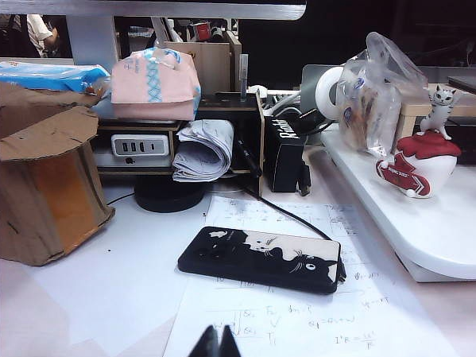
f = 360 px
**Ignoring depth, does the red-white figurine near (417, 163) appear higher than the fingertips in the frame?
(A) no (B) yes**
(B) yes

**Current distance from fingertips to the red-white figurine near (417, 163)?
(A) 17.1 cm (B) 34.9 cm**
(B) 34.9 cm

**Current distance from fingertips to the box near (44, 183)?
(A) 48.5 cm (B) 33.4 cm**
(B) 33.4 cm

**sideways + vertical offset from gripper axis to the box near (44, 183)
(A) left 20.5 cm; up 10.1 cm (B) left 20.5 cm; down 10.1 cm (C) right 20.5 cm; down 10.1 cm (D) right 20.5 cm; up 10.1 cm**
(B) left 20.5 cm; down 10.1 cm

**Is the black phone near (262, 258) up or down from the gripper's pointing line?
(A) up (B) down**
(B) down

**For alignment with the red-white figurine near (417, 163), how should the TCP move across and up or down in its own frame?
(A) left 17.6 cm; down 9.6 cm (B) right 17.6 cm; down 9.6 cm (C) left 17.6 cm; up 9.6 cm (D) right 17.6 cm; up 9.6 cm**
(B) right 17.6 cm; down 9.6 cm

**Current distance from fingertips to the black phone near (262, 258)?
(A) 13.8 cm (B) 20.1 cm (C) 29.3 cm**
(C) 29.3 cm

